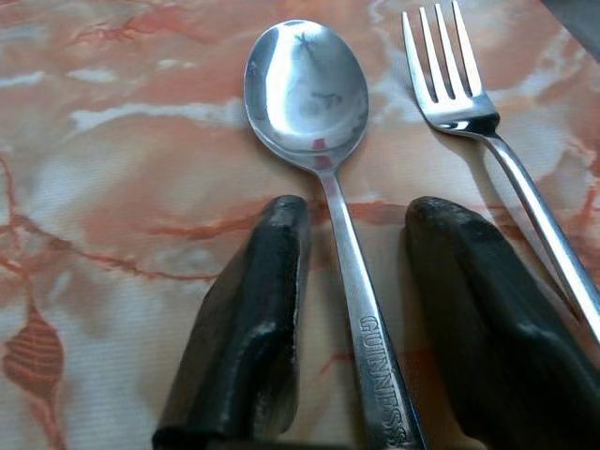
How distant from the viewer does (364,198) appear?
11.3 centimetres

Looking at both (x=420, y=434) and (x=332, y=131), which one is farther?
(x=332, y=131)

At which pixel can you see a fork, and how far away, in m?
(469,104), 0.124 m

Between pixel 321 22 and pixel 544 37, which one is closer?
pixel 544 37

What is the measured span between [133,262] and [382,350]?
7.1 centimetres

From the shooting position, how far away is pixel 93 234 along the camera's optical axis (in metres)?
0.11

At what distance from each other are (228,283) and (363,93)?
0.08m

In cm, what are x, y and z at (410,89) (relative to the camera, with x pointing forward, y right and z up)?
(13.5, 4.0, 4.6)

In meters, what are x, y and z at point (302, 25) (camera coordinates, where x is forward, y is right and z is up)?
(0.125, 0.001, 0.064)

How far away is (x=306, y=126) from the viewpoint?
0.12m

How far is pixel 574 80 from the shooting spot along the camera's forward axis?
127mm

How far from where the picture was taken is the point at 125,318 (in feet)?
0.32

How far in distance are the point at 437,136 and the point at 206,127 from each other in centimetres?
8.0

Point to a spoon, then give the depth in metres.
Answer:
(314, 104), 0.117 metres

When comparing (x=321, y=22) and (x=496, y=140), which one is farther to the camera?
(x=321, y=22)

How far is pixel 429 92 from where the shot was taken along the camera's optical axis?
0.447 feet

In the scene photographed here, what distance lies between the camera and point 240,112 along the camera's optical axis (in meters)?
0.14

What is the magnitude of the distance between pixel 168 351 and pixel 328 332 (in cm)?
4.0

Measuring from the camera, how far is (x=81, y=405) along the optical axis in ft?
0.28
